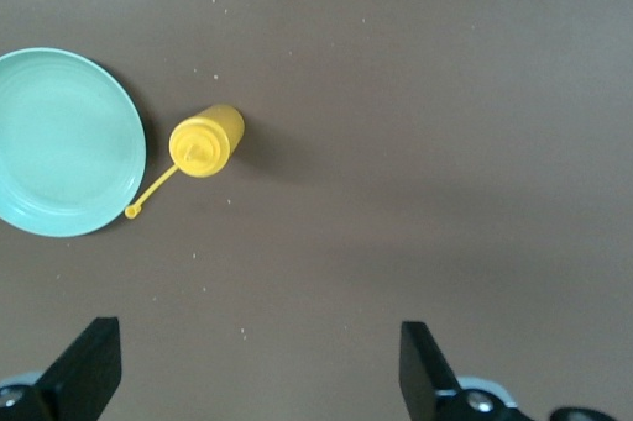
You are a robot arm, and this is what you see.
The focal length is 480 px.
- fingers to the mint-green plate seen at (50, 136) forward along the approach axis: 36 centimeters
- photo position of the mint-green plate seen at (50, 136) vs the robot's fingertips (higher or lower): higher
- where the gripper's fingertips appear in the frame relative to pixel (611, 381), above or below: above
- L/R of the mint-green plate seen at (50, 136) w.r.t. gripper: left
